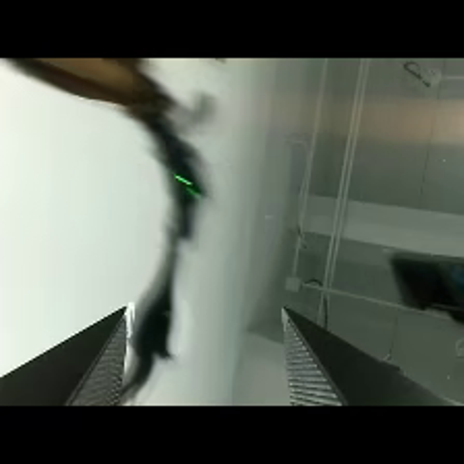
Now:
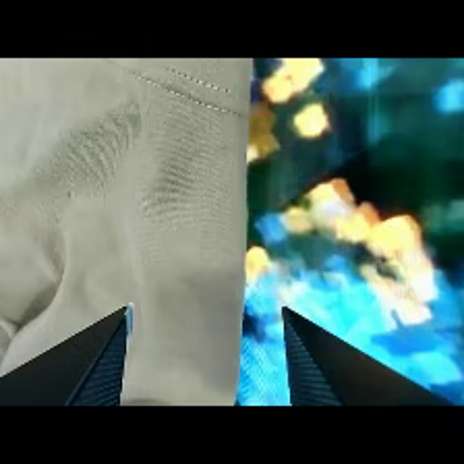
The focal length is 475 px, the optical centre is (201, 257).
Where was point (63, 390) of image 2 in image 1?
on the gripper
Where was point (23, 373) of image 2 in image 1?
on the gripper
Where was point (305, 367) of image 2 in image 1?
on the gripper
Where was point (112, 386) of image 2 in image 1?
on the gripper
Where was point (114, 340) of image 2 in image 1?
on the gripper
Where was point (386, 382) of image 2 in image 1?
on the gripper
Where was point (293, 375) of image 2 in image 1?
on the gripper
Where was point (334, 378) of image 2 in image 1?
on the gripper
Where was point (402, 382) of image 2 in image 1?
on the gripper
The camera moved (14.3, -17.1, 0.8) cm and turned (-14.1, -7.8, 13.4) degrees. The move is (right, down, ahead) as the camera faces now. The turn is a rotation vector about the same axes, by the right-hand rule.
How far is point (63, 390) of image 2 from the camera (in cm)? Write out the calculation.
Match in image 1: it moves with the camera, so can't triangulate
Depth ≈ 12.8 cm
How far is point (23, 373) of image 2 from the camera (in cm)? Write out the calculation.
Match in image 1: it moves with the camera, so can't triangulate
Depth ≈ 13.3 cm
